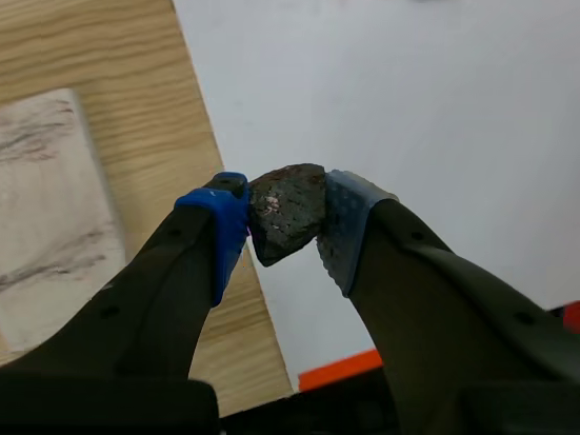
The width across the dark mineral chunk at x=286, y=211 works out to 2.3 centimeters.
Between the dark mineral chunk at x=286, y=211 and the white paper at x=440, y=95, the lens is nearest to the dark mineral chunk.
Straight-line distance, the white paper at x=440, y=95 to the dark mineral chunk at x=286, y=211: 11.1 centimeters.
